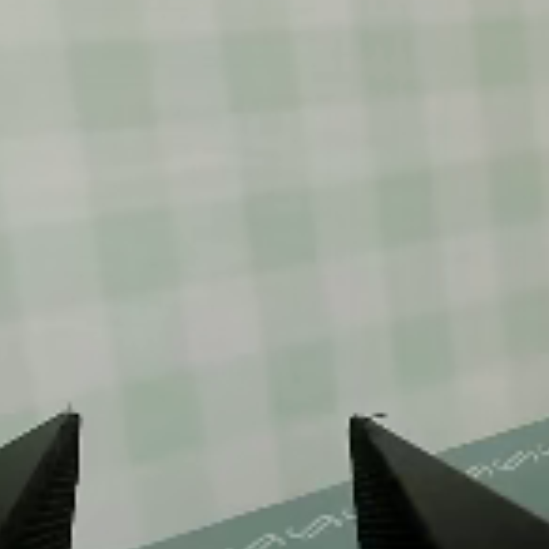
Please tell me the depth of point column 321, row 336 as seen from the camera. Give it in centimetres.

Close to 47.1 cm.

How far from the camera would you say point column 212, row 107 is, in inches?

Estimated at 17.3 in.

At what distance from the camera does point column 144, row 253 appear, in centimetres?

About 42.3 cm.

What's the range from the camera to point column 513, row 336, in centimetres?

Maybe 53.4 cm.

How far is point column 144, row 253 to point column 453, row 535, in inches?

Around 13.8 in, point to point.

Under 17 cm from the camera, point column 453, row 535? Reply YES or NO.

YES.

